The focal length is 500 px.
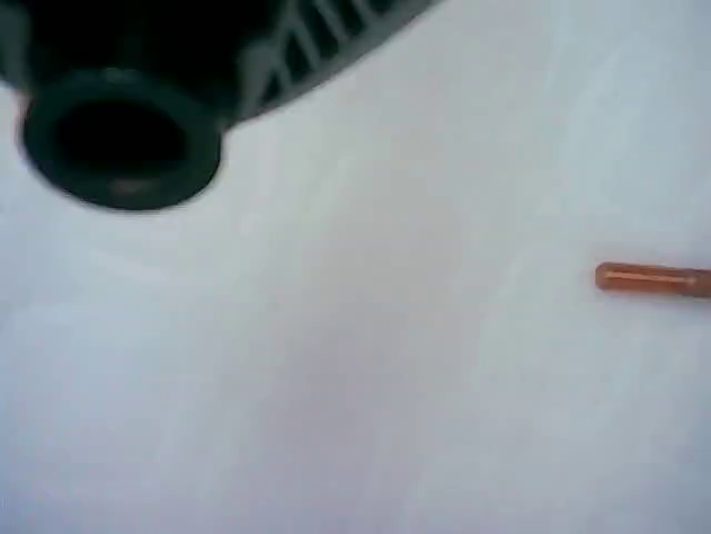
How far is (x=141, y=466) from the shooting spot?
317 mm

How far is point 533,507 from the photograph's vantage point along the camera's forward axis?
29.0 centimetres

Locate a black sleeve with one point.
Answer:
(120, 150)
